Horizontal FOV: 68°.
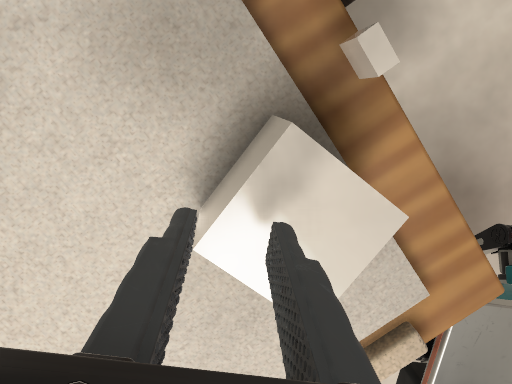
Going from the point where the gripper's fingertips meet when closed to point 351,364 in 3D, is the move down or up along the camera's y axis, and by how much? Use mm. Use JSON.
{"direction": "down", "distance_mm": 21}

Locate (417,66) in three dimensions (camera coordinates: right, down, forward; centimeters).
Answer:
(44.1, -34.3, 103.8)

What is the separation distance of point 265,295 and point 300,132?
10.9 centimetres

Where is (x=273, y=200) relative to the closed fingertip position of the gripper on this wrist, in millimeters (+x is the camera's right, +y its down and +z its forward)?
(24, -19, 30)

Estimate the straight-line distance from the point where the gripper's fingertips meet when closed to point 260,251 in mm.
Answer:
43

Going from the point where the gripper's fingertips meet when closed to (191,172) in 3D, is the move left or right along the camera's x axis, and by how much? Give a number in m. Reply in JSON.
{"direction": "left", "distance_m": 0.041}

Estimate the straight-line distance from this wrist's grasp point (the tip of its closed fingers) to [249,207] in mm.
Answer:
34

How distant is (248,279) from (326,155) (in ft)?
0.309

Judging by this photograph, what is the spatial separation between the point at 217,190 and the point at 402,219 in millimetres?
141

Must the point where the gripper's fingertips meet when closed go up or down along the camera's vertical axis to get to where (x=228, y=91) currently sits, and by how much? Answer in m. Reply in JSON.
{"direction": "up", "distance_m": 0.104}

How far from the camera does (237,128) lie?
311 mm

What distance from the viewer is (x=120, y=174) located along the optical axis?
1.021ft

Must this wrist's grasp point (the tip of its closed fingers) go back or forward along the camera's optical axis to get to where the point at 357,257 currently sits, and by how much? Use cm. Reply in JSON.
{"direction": "forward", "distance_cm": 4.5}

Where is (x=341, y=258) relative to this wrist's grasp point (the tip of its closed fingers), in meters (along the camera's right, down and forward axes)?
(0.069, 0.020, 0.044)

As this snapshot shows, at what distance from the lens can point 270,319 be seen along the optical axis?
357mm

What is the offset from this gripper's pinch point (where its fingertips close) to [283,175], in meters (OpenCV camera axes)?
(0.030, -0.034, 0.027)

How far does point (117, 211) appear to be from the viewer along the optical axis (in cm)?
31.9

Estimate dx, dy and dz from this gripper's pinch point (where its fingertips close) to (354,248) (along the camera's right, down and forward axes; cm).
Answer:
(7.8, 1.3, 4.3)

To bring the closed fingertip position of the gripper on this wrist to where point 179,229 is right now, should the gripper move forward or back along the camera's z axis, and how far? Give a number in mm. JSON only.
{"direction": "back", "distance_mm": 39}

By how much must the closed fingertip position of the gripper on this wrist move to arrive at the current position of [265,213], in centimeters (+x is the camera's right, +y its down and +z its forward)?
(1.9, -1.0, 3.2)
